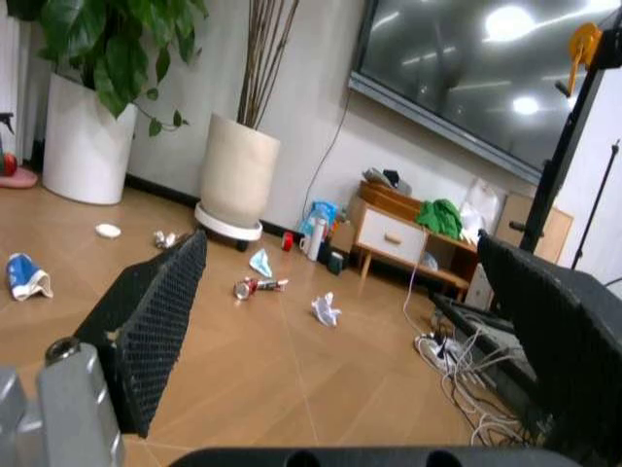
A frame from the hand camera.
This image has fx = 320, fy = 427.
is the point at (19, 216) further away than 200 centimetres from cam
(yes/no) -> no
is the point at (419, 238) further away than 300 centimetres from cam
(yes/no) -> no
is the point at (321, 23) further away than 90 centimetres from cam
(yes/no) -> yes
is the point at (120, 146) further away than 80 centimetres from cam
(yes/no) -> yes
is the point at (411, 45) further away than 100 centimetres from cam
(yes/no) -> yes
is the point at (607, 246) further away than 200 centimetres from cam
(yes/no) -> yes
